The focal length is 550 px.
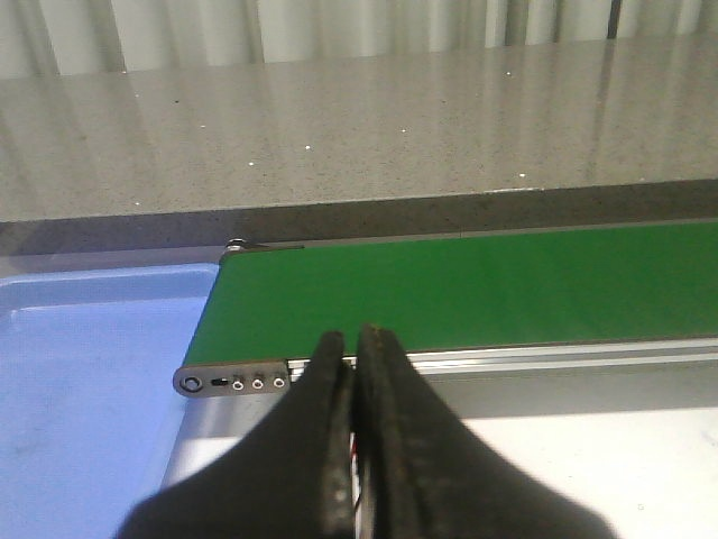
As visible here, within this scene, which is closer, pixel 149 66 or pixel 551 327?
pixel 551 327

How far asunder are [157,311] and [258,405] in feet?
0.600

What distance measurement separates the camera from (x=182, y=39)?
110.7 centimetres

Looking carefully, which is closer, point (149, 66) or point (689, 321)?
point (689, 321)

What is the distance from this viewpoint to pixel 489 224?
554mm

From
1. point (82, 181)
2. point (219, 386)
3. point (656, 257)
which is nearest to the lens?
point (219, 386)

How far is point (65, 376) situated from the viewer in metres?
0.490

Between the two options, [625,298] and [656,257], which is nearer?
[625,298]

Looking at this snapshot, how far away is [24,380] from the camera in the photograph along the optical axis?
19.27 inches

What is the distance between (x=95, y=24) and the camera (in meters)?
1.097

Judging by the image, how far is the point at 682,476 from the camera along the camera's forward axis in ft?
1.208

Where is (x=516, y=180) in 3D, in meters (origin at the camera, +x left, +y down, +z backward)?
(-0.158, -0.065, -0.554)

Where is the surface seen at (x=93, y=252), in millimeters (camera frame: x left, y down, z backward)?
(276, 8, -574)

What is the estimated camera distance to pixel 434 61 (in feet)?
3.372

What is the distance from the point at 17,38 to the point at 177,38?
31.2cm

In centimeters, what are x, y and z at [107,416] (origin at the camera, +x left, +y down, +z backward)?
(20.3, 13.8, -44.6)

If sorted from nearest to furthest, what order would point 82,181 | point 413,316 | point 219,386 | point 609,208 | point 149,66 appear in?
point 219,386
point 413,316
point 609,208
point 82,181
point 149,66

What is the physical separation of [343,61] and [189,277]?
2.158 feet

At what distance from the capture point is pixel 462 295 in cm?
43.7

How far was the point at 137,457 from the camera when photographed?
1.340 ft

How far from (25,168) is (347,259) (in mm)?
452

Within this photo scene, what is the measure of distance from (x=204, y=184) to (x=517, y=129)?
378 mm

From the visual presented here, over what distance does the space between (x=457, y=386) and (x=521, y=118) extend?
405mm
